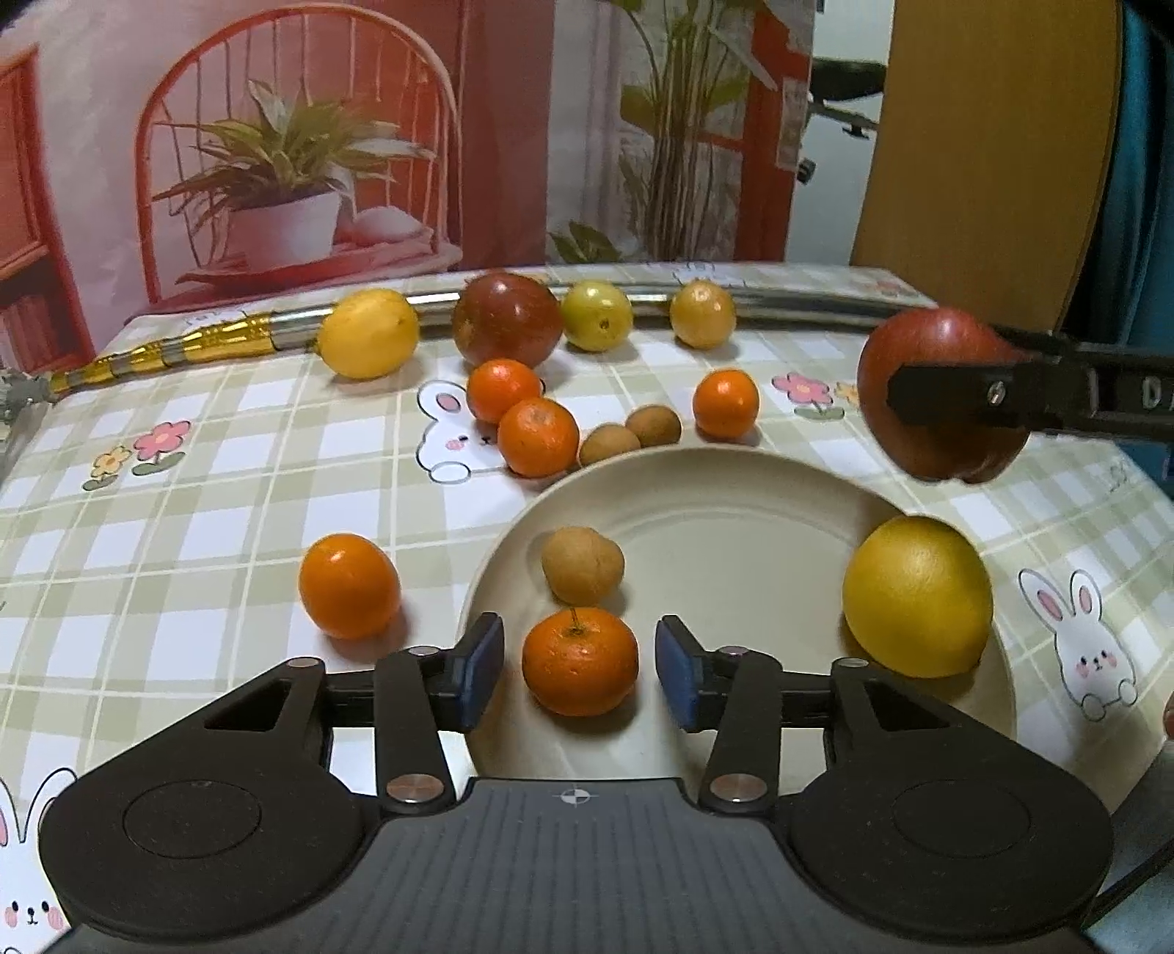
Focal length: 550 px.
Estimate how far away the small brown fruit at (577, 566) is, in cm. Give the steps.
True size ≈ 2.8 cm
Edges: (541, 566), (624, 566)
Apparent size = 624 - 541 = 83 px
Depth = focal length · true size / apparent size = 550 · 2.8 / 83 = 18.6 cm
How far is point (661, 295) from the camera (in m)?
0.376
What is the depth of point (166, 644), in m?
0.168
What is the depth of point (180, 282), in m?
0.522
